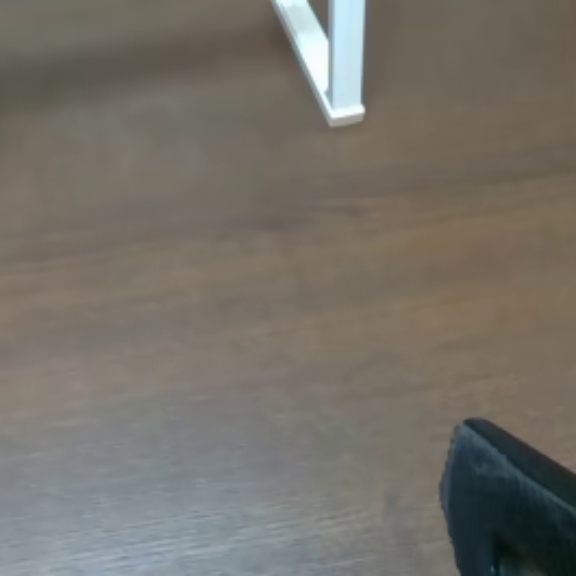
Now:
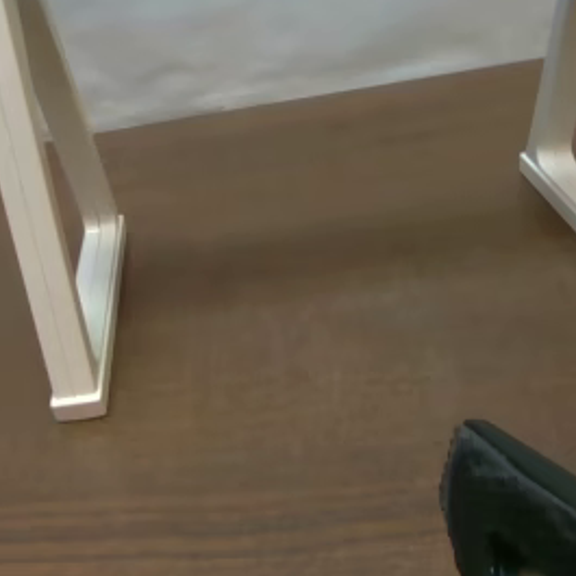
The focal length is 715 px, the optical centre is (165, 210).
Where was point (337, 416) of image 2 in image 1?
[128, 183]
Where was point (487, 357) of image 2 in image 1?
[223, 140]
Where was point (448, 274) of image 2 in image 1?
[207, 82]
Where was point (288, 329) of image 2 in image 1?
[98, 125]
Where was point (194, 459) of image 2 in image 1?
[38, 216]
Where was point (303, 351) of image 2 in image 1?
[107, 140]
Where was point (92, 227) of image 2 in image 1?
out of view
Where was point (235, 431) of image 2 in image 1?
[63, 196]
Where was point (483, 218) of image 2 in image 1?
[237, 36]
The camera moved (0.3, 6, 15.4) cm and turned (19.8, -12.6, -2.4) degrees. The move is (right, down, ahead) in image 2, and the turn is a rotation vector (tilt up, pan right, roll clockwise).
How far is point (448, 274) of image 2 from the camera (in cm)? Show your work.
Match in image 1: (207, 82)
Lens distortion: small
Corrected for the turn = (207, 82) rotated by (-19.8, 12.6, 2.4) degrees = (371, 338)
Disparity in x = 371 - 448 = -77 px
Pixels from centre = 371 - 165 = 206 px
Depth = (focal length × move right - pixels from centre × move ahead) / disparity = (715 × 0.3 - 206 × 15.4) / (-77) = (214.5 - 3172.4) / (-77) = -2957.9 / (-77) = 38.4 cm
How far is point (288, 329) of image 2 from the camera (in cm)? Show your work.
Match in image 1: (98, 125)
Lens distortion: small
Corrected for the turn = (98, 125) rotated by (-19.8, 12.6, 2.4) degrees = (256, 377)
Disparity in y = 377 - 329 = 48 px
Pixels from centre = 377 - 210 = 167 px
Depth = (focal length × move down - pixels from centre × move ahead) / disparity = (715 × 6 - 167 × 15.4) / 48 = (4290 - 2571.8) / 48 = 1718.2 / 48 = 35.8 cm
